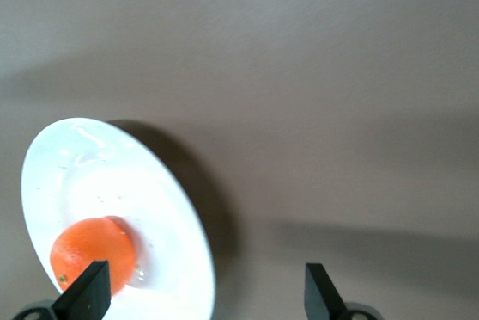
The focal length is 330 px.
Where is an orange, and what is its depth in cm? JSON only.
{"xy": [93, 238], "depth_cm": 26.4}
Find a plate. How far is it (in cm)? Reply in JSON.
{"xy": [86, 169], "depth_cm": 29.4}
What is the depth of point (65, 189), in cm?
31.2
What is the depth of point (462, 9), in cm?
15.6
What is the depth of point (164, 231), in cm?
26.5
